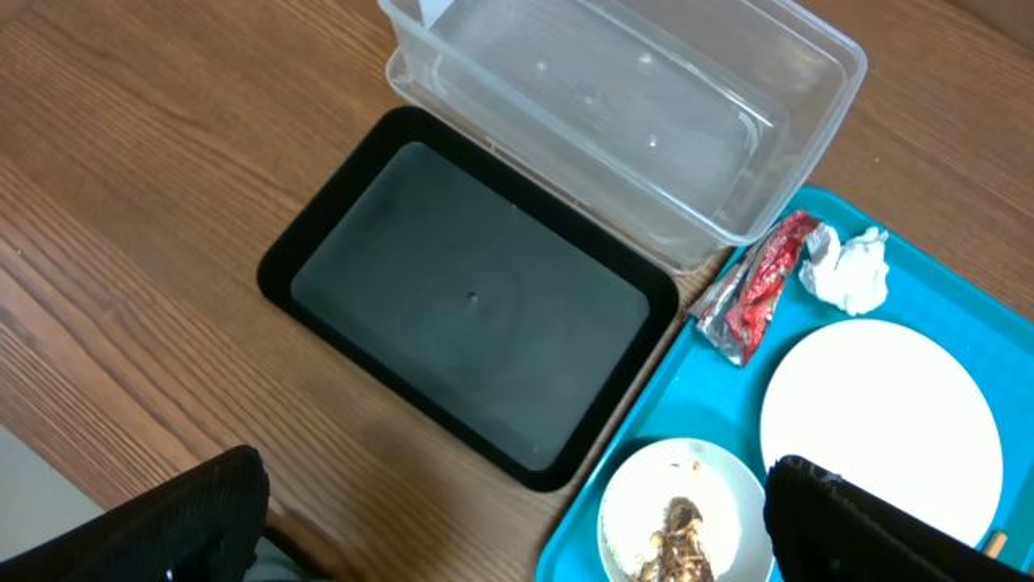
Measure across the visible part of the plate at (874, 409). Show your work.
Physical size ≈ 17.8 cm
Edges: (775, 373), (1003, 461)
Size in pixels = √((1003 − 775)² + (461 − 373)²) = 244 px
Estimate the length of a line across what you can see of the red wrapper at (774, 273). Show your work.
Physical size ≈ 12.4 cm
Edges: (713, 342), (818, 224)
Size in pixels = √((818 − 713)² + (342 − 224)²) = 158 px
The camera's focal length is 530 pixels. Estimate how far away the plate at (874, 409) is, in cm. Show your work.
Depth = focal length × physical size / size in pixels = 530 × 17.8 / 244 = 38.7 cm
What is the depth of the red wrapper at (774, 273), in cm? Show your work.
Depth = focal length × physical size / size in pixels = 530 × 12.4 / 158 = 41.6 cm
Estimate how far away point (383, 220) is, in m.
0.424
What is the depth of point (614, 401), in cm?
40.1
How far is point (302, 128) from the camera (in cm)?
43.7
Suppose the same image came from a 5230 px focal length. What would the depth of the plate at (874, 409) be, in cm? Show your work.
Depth = focal length × physical size / size in pixels = 5230 × 17.8 / 244 = 381.5 cm
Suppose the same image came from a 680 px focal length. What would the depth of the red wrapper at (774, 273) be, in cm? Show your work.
Depth = focal length × physical size / size in pixels = 680 × 12.4 / 158 = 53.4 cm
